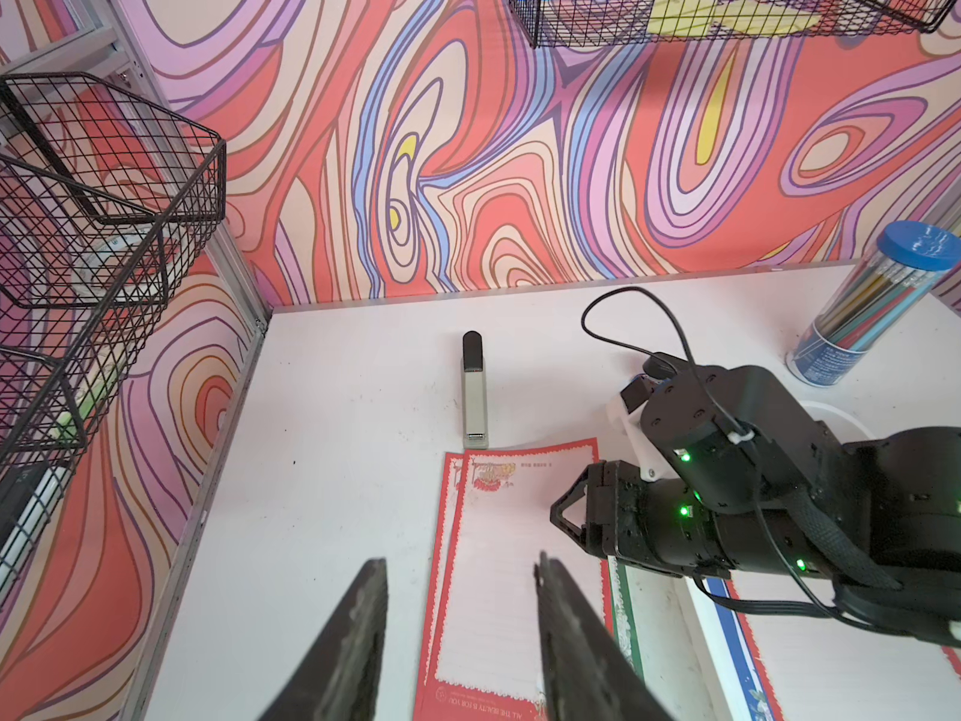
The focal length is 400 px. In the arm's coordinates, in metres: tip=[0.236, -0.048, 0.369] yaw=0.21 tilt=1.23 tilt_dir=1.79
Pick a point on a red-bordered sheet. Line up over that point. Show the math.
Red-bordered sheet: pixel (482, 679)
Where the gripper would land: (465, 715)
Error right in the image ≈ 0.015 m
Error up in the image ≈ 0.024 m
Image right, in the arm's axes = (cos(yaw), sin(yaw)) = (cos(0.21), sin(0.21)) = (0.978, 0.208)
Image up, in the arm's axes = (-sin(yaw), cos(yaw)) = (-0.208, 0.978)
Move = error right × image right + error up × image up = 0.015 × (0.978, 0.208) + 0.024 × (-0.208, 0.978) = (0.010, 0.027) m
Goal = tip + move = (0.236, -0.048) + (0.010, 0.027) = (0.246, -0.021) m
Length of the move = √(0.010² + 0.027²) = 0.029 m
Lined up before moving (within 0.02 m)? 0.029 ≥ 0.02, so no
